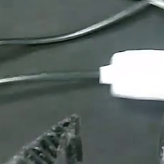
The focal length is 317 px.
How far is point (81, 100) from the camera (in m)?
0.208
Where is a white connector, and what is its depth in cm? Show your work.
Position in the image: (150, 75)
Edge pixels: (151, 50), (152, 99)
Size in the image = sqrt((152 - 151)^2 + (99 - 50)^2) = 49 px
True size ≈ 3.2 cm
Depth = focal length * true size / size in the image = 317 * 3.2 / 49 = 20.7 cm
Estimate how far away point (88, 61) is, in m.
0.213
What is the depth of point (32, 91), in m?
0.207
